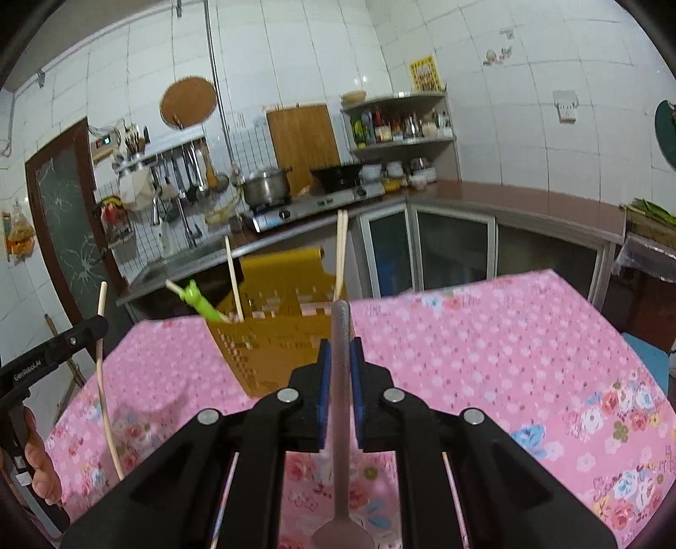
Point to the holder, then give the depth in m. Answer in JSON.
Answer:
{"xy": [279, 338], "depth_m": 0.256}

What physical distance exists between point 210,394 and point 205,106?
160.5 centimetres

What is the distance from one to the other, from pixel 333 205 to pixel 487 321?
101.8 centimetres

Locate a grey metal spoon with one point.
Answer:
(340, 422)

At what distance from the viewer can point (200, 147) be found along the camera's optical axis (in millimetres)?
1234

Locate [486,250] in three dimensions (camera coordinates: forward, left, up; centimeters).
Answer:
(101.4, -65.1, 12.0)

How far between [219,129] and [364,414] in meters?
1.71

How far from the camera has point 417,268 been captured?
1.50 metres

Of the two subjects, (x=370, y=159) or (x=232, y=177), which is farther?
(x=370, y=159)

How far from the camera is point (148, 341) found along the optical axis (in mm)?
483

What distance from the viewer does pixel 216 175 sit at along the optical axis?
4.341ft

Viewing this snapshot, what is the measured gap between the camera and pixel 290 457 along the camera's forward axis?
0.23 meters

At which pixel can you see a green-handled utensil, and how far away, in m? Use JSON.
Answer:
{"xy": [198, 302], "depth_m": 0.251}

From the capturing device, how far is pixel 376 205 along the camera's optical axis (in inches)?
50.41

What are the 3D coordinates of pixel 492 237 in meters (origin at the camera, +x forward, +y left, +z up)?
(0.939, -0.640, 0.168)

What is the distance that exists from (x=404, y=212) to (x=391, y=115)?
78.8 cm

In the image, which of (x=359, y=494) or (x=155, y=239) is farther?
(x=155, y=239)

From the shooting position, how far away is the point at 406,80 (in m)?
1.53

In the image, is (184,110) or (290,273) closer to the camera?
(290,273)

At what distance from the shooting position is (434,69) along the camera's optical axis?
1283mm
